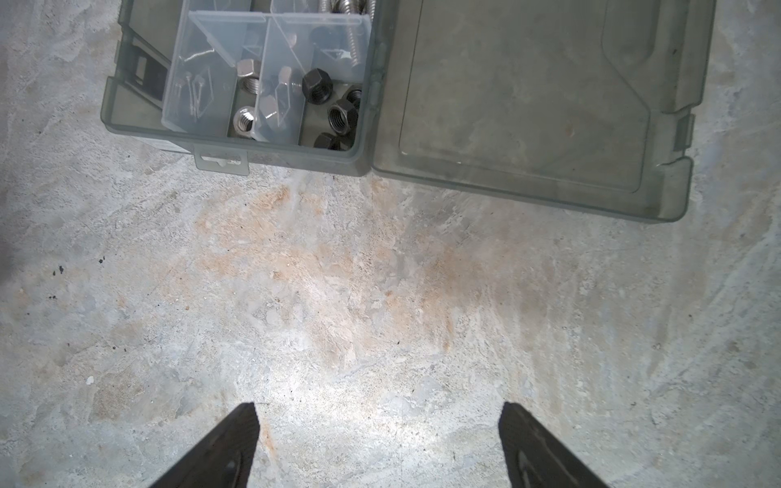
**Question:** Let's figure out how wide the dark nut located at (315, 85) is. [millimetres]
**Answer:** It measures about 23 millimetres.

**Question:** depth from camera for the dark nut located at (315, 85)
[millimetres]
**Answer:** 205 millimetres, roughly.

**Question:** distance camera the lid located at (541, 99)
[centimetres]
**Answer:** Somewhere near 19.9 centimetres.

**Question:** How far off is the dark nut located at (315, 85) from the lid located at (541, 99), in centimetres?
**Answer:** They're about 16.6 centimetres apart.

